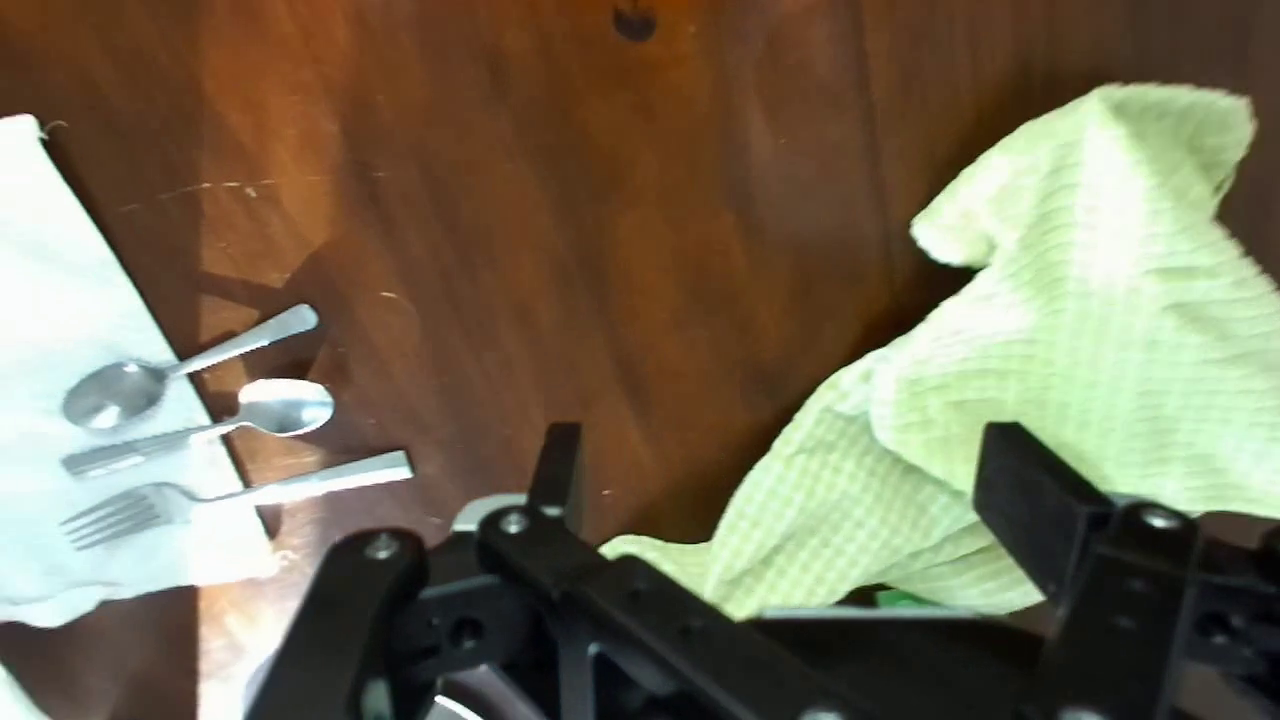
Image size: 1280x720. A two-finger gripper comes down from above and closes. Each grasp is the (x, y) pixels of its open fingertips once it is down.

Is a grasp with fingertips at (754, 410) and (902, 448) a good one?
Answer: No

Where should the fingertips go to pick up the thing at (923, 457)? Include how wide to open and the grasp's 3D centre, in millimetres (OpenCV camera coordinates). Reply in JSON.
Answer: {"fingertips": [[844, 416], [983, 446]], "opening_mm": 72, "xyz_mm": [139, 33, 379]}

